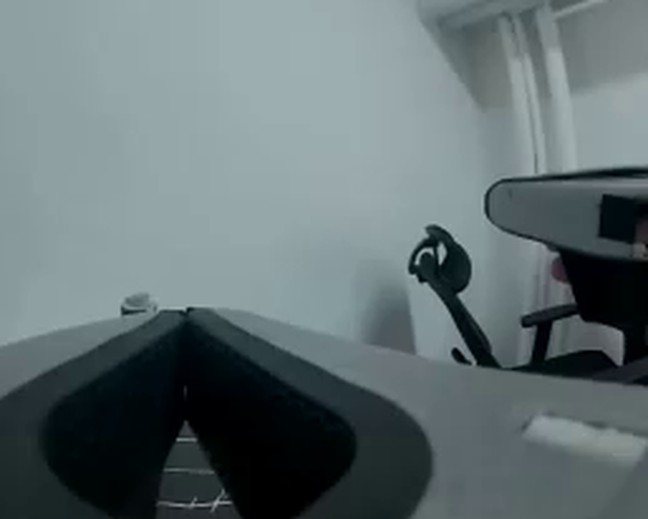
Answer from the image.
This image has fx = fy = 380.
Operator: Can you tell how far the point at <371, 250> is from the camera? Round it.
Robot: 1.6 m
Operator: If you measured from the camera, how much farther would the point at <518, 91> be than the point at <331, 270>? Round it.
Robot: 0.3 m
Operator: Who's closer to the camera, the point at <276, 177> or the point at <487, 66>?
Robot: the point at <276, 177>
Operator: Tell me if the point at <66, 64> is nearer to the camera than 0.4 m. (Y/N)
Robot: N
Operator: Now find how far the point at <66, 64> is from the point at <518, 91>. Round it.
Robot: 1.9 m
